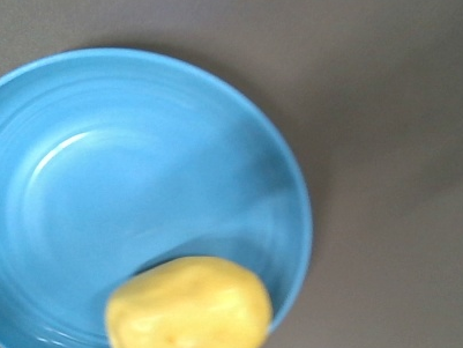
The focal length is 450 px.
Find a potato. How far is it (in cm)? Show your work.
Pixel: (189, 316)
Edge pixels: (108, 340), (266, 291)
Apparent size = sqrt((266 - 108)^2 + (340 - 291)^2) = 165 px
Physical size: about 8.8 cm
Depth = focal length * physical size / apparent size = 450 * 8.8 / 165 = 24.0 cm
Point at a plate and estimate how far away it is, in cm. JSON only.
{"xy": [62, 178], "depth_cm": 24.1}
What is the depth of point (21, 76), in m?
0.199
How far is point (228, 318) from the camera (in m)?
0.223
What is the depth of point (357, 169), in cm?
24.5
